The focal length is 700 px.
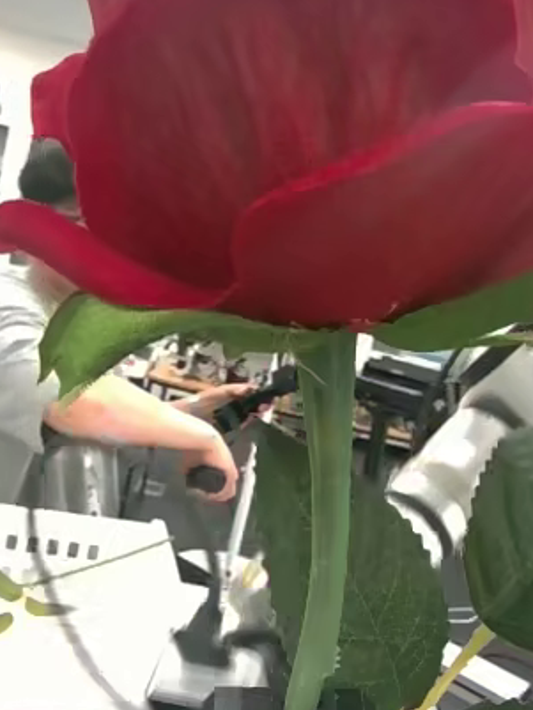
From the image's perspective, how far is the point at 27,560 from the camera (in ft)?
2.85

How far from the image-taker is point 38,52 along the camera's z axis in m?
5.60

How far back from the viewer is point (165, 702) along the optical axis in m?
0.25

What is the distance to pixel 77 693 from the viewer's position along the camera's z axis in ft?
2.29

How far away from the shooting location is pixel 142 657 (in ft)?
2.51

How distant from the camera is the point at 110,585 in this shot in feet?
2.93

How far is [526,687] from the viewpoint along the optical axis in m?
2.29

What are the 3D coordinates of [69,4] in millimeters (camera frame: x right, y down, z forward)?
(-1376, -2464, 4921)

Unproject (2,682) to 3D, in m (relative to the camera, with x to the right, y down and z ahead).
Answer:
(-0.261, 0.325, 0.691)

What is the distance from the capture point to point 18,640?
77.8 cm
